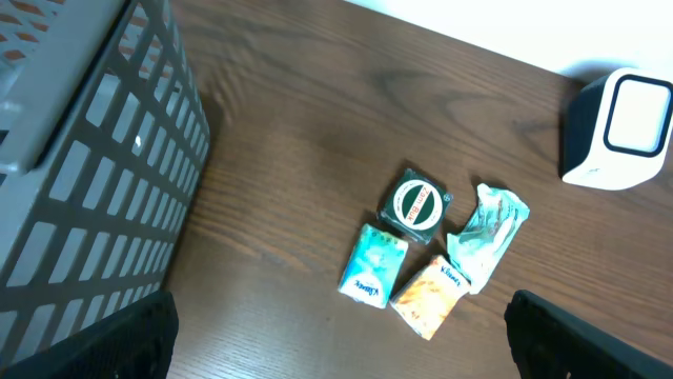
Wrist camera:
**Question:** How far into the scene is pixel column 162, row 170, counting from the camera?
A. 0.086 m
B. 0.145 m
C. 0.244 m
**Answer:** C

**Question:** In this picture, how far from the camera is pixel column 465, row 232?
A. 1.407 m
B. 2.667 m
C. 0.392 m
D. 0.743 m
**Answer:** C

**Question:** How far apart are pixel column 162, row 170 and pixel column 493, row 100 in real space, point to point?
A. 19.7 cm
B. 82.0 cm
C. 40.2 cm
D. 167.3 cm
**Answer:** C

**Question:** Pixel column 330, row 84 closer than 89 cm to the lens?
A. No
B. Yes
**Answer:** B

